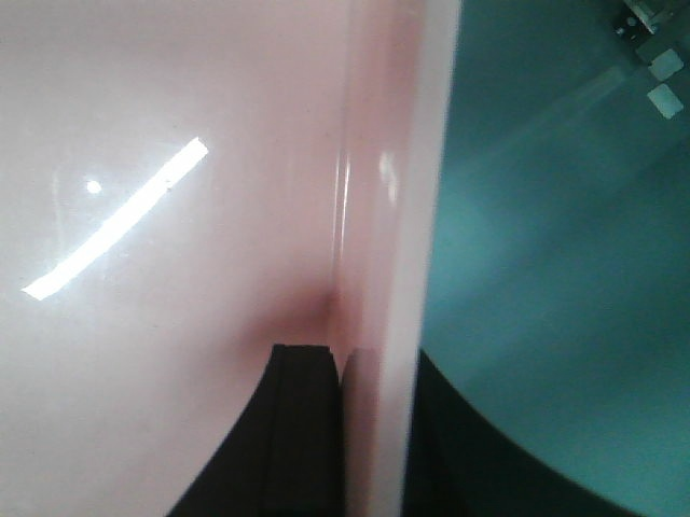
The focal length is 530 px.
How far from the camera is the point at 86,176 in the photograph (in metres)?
0.125

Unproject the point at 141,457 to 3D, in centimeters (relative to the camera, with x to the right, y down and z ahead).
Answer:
(-5.5, 6.0, 14.9)

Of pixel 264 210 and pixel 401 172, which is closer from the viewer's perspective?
pixel 401 172

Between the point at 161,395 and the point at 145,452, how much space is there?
0.018m

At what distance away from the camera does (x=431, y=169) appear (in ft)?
0.295

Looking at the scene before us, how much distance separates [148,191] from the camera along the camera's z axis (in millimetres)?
127

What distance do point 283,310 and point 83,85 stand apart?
7.5 centimetres

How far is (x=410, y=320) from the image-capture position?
8.5cm

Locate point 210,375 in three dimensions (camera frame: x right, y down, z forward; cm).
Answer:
(-3.6, 3.7, 14.6)

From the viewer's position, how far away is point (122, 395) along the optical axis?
5.65 inches

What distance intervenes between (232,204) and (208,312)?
29mm

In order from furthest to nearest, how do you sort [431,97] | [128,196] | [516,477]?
[128,196] → [431,97] → [516,477]

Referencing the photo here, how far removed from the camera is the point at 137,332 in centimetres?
13.7

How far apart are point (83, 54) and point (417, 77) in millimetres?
87

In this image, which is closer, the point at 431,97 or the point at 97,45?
the point at 431,97

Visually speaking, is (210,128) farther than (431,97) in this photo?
Yes

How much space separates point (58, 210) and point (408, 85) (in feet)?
0.287

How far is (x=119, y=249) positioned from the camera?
0.443 ft

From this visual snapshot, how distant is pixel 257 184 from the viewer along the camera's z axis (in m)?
0.140

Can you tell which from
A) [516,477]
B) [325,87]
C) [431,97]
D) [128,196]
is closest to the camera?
[516,477]

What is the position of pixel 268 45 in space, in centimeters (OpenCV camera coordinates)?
(-2.0, -5.2, 14.3)

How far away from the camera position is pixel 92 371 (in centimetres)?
14.1

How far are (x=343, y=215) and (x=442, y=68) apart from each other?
0.224 ft
